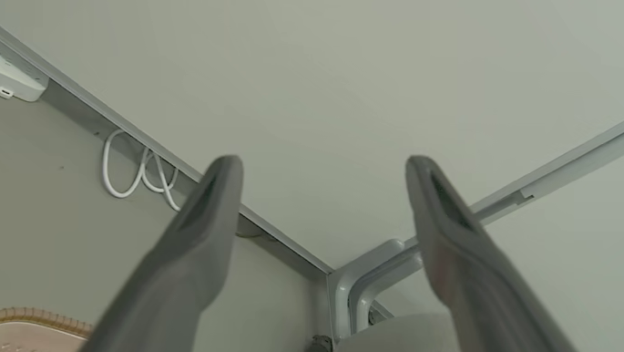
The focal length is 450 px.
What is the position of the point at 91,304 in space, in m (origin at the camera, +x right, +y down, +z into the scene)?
(-0.289, 0.167, 0.614)

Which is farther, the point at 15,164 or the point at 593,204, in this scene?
the point at 593,204

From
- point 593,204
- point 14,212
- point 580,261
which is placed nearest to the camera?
point 14,212

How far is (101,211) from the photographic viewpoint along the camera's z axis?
700 mm

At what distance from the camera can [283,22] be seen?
61.1 centimetres

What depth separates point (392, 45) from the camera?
633 millimetres

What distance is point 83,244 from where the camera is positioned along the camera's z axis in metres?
0.65

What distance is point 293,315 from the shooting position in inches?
36.44

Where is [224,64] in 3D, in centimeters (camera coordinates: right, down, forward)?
(-12.9, -16.5, 65.3)

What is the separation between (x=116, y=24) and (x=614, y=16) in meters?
0.71

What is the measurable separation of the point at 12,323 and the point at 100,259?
0.27 m

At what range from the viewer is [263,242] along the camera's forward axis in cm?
97.4

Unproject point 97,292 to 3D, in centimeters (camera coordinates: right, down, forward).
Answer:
(-28.8, 15.5, 62.9)

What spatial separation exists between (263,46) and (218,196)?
57.6cm

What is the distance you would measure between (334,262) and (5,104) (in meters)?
0.64

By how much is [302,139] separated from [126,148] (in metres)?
0.32

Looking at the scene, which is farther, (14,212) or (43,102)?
(43,102)

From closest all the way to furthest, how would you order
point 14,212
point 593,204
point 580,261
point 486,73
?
1. point 14,212
2. point 486,73
3. point 593,204
4. point 580,261

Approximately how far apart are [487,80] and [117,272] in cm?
62.0

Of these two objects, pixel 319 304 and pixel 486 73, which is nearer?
pixel 486 73

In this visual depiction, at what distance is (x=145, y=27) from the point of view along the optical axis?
0.61m

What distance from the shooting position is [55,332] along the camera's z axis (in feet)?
1.38

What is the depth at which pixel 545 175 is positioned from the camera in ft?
2.63
